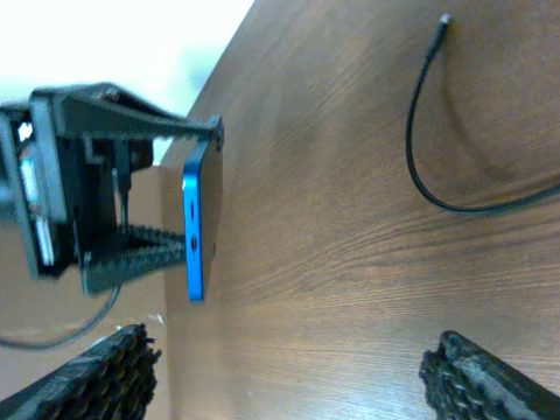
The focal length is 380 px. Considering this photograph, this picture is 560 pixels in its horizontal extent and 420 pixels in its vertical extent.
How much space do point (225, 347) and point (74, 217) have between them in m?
0.439

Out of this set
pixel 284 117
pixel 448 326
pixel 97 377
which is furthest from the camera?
pixel 284 117

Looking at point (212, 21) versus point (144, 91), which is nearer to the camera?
point (212, 21)

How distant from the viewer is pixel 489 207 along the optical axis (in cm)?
23.3

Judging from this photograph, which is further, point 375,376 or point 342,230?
point 342,230

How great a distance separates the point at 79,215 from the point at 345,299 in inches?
9.16

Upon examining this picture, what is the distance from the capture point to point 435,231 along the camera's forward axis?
0.268 metres

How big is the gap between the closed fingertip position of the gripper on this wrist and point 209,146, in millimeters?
143

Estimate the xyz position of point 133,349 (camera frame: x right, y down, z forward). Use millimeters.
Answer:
(-33, 32, 88)

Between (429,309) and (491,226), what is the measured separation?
0.252ft

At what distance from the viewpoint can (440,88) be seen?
0.877ft

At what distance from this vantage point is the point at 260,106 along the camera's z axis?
52.5cm

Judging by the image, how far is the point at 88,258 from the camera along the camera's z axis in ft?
0.782

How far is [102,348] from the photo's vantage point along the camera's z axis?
0.079m

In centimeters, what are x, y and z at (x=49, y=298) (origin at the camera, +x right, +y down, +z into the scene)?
(-51.0, 19.5, 85.3)

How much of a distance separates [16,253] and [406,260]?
0.878 metres

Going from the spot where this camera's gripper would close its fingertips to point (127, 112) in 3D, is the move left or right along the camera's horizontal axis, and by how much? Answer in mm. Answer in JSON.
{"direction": "left", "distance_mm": 83}

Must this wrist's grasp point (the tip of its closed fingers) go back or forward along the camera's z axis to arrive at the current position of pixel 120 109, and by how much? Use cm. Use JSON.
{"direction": "forward", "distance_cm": 10.6}

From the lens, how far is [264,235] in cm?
50.1

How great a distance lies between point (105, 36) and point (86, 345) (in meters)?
0.655

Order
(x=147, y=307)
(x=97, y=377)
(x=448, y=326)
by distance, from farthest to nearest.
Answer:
(x=147, y=307)
(x=448, y=326)
(x=97, y=377)

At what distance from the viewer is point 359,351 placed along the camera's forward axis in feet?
1.095

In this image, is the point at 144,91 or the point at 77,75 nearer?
the point at 77,75

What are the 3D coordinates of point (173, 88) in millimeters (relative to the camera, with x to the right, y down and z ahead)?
(-207, -238, 743)

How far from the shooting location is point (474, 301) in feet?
0.787

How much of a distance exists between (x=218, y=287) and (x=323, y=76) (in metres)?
0.395

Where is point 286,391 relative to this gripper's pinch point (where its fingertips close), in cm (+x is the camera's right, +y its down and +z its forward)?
(0.4, 17.7, 34.6)
